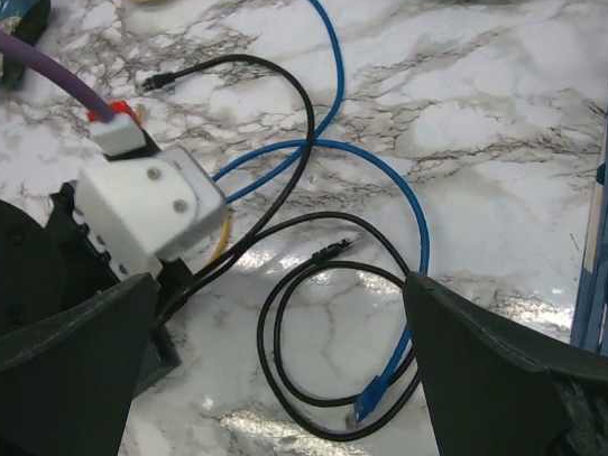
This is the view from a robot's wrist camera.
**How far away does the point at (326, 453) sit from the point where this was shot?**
It's about 31.7 centimeters away.

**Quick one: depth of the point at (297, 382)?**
About 33.8 centimeters.

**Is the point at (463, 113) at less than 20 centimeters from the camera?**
no

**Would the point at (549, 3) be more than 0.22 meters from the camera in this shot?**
yes

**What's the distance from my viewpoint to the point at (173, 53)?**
The camera is 48.2 centimeters from the point at (173, 53).

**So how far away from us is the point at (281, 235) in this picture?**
I'd say 37.6 centimeters.

